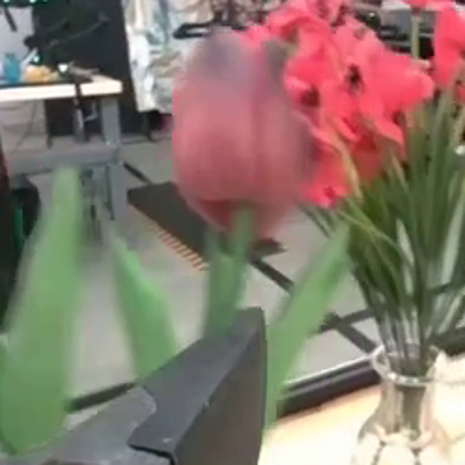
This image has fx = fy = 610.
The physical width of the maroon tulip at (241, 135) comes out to 3.6 centimeters.
